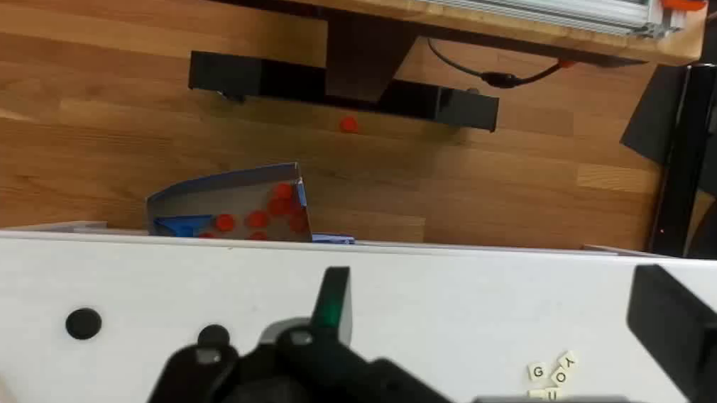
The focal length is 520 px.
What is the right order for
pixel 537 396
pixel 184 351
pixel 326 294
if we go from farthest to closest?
pixel 537 396, pixel 326 294, pixel 184 351

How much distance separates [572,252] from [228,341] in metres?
0.408

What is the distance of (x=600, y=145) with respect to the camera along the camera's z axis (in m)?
1.247

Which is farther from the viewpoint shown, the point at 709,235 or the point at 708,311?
the point at 709,235

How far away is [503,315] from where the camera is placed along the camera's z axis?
58.0cm

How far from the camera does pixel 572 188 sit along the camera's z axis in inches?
48.89

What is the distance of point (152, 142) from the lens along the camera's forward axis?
117.4 centimetres

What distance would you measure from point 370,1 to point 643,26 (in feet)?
0.816

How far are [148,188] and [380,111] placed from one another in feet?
1.760

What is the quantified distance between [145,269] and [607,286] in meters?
0.513

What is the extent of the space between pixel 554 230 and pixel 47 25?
3.981 feet

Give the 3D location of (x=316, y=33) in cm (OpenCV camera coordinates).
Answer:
(-9.1, -37.6, 119.6)

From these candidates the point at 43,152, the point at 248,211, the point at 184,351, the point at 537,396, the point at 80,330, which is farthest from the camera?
the point at 43,152

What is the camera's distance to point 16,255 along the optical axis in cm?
53.9

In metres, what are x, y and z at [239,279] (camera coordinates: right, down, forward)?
(-0.125, 0.083, 0.557)

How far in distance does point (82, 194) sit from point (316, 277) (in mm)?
820

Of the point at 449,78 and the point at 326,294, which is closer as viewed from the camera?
the point at 326,294

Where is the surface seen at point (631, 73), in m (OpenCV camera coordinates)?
(0.672, -0.316, 1.252)

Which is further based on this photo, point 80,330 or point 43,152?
point 43,152

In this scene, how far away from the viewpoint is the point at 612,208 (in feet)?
4.106

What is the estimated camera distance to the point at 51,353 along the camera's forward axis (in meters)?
0.542

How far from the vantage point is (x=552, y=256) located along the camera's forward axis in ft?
1.922

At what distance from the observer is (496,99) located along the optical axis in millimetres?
1090
